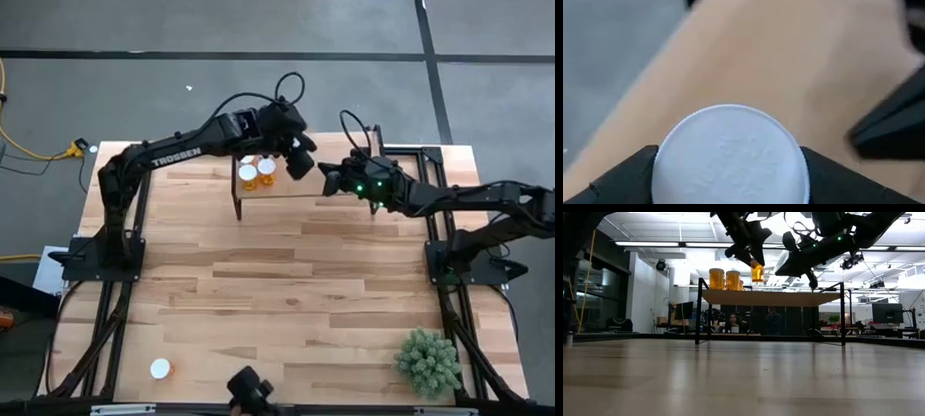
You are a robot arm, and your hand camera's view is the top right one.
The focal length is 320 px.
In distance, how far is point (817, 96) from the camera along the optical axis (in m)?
0.23

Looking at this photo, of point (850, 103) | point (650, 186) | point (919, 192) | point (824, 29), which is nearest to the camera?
point (650, 186)

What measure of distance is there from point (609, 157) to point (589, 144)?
0.060ft

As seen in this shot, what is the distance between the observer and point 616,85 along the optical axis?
1.38 meters

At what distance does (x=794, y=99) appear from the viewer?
0.762ft

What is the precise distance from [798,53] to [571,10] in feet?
5.50

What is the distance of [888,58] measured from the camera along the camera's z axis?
0.817 feet

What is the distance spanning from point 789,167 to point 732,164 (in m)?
0.02

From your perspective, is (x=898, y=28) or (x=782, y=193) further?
(x=898, y=28)

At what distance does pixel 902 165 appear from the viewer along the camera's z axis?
0.707 ft

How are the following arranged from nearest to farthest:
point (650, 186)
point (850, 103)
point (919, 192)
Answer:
1. point (650, 186)
2. point (919, 192)
3. point (850, 103)

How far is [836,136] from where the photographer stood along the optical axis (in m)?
0.22

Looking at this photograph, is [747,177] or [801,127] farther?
[801,127]

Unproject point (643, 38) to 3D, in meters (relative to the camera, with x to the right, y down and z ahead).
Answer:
(-0.481, -0.306, 1.501)

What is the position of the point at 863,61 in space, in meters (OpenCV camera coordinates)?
(0.086, -0.030, 0.248)

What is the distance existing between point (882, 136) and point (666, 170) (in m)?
0.08

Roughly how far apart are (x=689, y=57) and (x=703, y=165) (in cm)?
16.5

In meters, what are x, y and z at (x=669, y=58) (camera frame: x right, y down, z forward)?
(-0.058, -0.034, 0.245)

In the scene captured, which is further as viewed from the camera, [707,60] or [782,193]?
[707,60]

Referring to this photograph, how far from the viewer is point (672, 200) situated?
8.9cm

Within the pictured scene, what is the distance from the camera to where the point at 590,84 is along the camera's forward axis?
1.38 meters

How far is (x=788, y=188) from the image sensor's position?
0.09m
